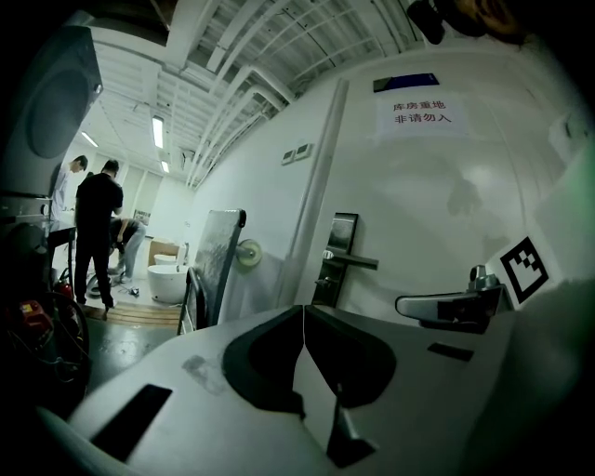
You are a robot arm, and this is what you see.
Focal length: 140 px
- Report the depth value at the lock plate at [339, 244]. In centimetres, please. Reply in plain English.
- The lock plate at [339, 244] has a depth from the camera of 36.6 cm.
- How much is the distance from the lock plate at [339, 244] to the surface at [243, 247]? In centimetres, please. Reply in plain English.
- The segment joining the lock plate at [339, 244] and the surface at [243, 247] has a length of 39.9 cm.
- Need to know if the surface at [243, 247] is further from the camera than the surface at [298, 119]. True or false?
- False
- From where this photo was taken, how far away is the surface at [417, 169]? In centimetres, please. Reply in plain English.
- The surface at [417, 169] has a depth from the camera of 27.8 cm.
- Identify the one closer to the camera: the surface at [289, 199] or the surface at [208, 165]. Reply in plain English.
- In this photo, of the surface at [289, 199] and the surface at [208, 165], the one closer to the camera is the surface at [289, 199].
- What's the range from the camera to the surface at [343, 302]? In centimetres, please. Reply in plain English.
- The estimated depth of the surface at [343, 302] from the camera is 33.4 cm.
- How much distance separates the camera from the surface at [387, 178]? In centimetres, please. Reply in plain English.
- The picture puts the surface at [387, 178] at a depth of 32.9 cm.
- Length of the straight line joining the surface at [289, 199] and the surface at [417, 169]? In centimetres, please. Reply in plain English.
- The estimated distance from the surface at [417, 169] to the surface at [289, 199] is 49.2 cm.
